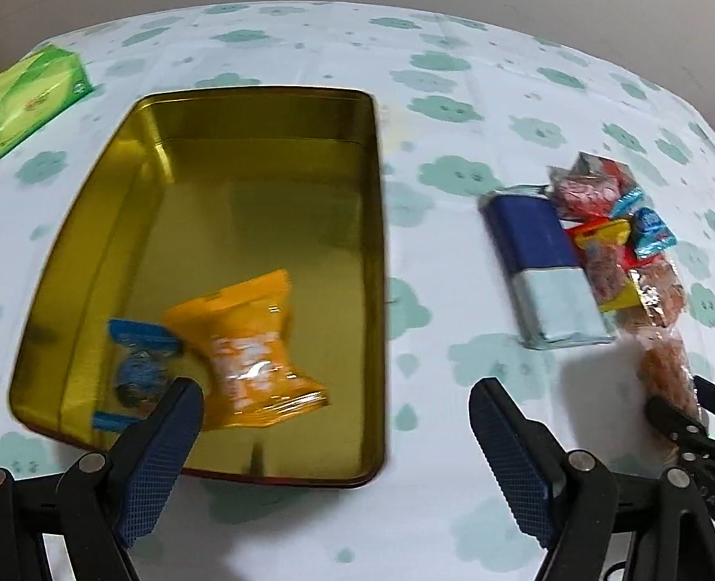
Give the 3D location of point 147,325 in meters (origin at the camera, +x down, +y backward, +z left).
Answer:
(0.019, -0.181, 0.110)

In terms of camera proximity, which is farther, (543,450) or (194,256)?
(194,256)

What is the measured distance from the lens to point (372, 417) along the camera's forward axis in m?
0.180

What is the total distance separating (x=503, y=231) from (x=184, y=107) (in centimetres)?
24.1

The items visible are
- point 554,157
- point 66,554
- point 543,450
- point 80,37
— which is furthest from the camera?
point 80,37

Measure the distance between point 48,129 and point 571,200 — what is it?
490mm

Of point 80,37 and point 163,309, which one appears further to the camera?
point 80,37

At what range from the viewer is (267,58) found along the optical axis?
0.345 metres

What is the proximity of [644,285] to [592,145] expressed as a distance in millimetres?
204

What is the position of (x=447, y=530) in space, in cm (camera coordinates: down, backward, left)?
(11.8, -16.0, -4.6)

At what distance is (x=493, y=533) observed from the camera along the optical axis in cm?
16.0

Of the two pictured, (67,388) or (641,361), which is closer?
(67,388)

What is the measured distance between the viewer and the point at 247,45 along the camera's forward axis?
36.2 cm

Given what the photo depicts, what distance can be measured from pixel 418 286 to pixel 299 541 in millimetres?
155

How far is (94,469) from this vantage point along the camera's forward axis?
0.062m

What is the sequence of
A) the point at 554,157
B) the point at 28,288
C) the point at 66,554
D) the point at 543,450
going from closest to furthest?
the point at 543,450 → the point at 66,554 → the point at 28,288 → the point at 554,157

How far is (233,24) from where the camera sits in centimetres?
39.5

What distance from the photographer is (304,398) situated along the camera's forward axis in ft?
0.569

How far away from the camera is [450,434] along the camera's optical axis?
185 mm

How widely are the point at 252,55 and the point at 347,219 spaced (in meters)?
0.253

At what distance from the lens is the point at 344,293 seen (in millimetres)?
220

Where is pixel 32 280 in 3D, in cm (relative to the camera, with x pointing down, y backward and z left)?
(-0.5, -20.0, 22.9)

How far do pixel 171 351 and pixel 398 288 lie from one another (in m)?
0.132
